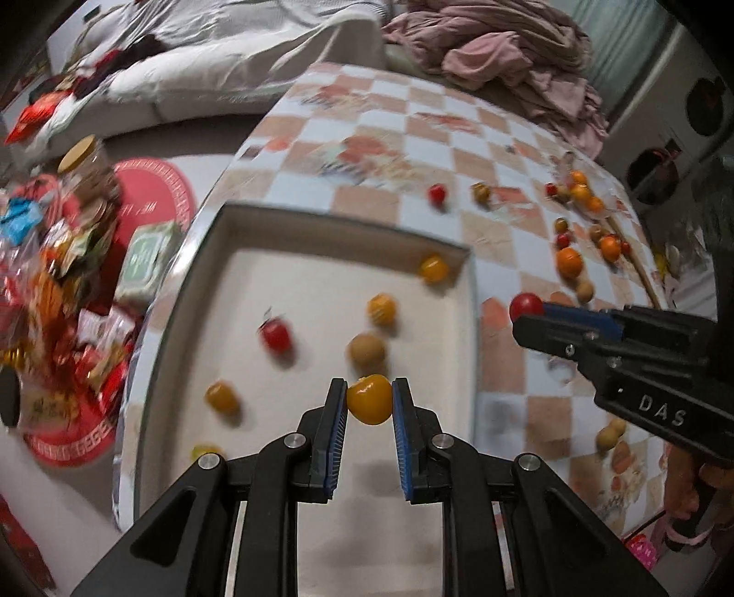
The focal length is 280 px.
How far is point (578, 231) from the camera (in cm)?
32.4
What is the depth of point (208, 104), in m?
0.785
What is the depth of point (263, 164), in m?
0.266
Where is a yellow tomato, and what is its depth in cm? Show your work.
Position in the image: (369, 398)
Edge pixels: (369, 375), (369, 425)
Apparent size = 425 - 375 = 50 px
Real size ~ 2.2 cm
Distance = focal length * real size / apparent size = 280 * 2.2 / 50 = 12.3 cm
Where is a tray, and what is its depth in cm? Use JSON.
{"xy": [468, 321], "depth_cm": 20.3}
